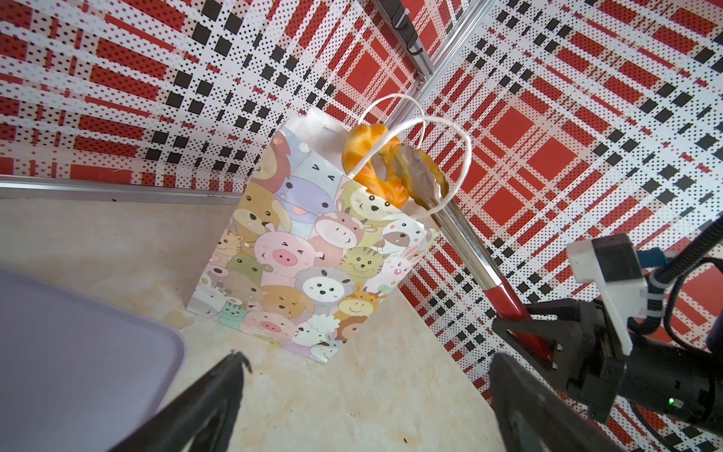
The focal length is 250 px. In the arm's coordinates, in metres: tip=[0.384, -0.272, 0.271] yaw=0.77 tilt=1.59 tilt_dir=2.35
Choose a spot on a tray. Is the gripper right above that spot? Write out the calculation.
Tray: pixel (78, 352)
Spot straight below the gripper: below the picture
Gap right in the picture ≈ -0.149 m
Gap up in the picture ≈ 0.105 m
Picture right, in the arm's axes = (cos(yaw), sin(yaw)) = (cos(0.77), sin(0.77)) = (0.718, 0.696)
Picture up, in the arm's axes = (-sin(yaw), cos(yaw)) = (-0.696, 0.718)
Move = gap right × picture right + gap up × picture up = -0.149 × (0.718, 0.696) + 0.105 × (-0.696, 0.718) = (-0.180, -0.028) m
Goal = tip + move = (0.384, -0.272) + (-0.180, -0.028) = (0.204, -0.300) m
Length of the move = √((-0.180)² + (-0.028)²) = 0.182 m
Lined up (within 0.02 m)? 0.182 ≥ 0.02, so no
